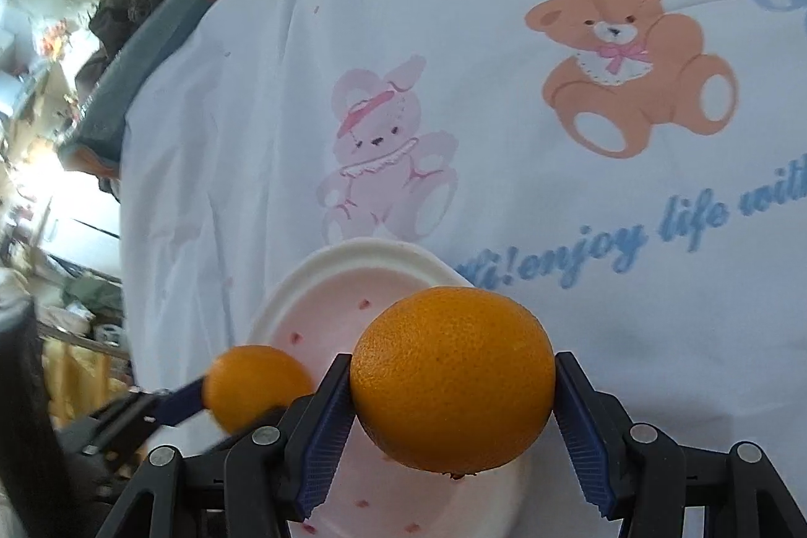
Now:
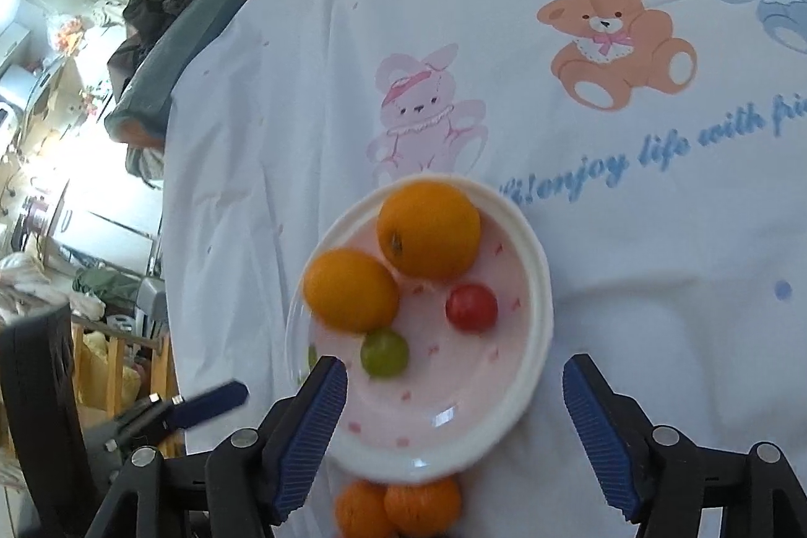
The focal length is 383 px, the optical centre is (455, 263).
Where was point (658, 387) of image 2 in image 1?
hidden
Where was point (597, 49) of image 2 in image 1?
[604, 66]
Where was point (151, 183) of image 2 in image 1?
[123, 201]
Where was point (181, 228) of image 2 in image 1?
[138, 266]
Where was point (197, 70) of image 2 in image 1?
[152, 87]
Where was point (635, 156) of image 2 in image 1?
[655, 227]
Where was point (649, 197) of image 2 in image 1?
[671, 290]
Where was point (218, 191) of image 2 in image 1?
[171, 227]
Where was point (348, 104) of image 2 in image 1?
[300, 132]
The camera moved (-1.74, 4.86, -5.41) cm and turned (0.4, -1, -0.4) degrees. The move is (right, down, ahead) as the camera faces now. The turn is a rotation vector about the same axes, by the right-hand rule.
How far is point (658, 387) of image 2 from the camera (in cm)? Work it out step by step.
In image 1: hidden, so can't triangulate
Depth by eye ≈ 15.9 cm
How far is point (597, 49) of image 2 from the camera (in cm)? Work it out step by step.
In image 1: (604, 66)
Lens distortion: too large to triangulate
Depth by eye ≈ 22.8 cm
